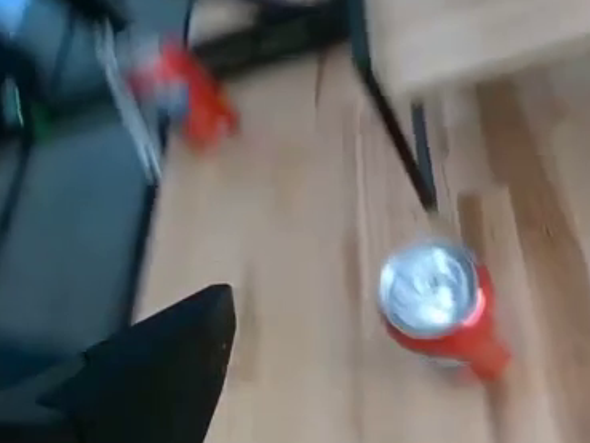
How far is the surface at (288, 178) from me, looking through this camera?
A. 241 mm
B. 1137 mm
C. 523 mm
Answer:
C. 523 mm
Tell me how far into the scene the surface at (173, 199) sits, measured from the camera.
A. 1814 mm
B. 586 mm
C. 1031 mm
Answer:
B. 586 mm
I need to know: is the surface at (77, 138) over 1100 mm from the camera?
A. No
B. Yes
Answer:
A. No
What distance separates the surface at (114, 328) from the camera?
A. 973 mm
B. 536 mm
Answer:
B. 536 mm
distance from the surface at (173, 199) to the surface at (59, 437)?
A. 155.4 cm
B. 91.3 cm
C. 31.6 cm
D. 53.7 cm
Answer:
D. 53.7 cm
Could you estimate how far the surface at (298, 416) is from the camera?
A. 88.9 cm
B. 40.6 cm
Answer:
B. 40.6 cm
